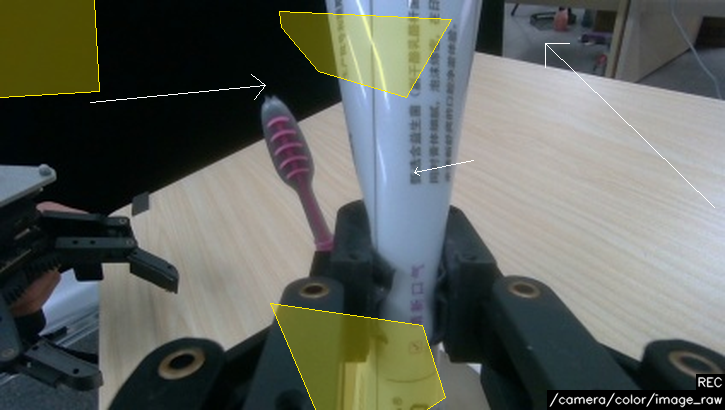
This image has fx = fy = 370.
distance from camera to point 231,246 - 36.1 centimetres
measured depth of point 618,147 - 34.3 centimetres
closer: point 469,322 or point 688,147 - point 469,322
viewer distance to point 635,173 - 31.3 centimetres
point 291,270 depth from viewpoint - 32.0 centimetres
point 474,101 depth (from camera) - 46.6 centimetres
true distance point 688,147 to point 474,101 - 21.8 centimetres
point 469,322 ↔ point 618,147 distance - 35.2 centimetres
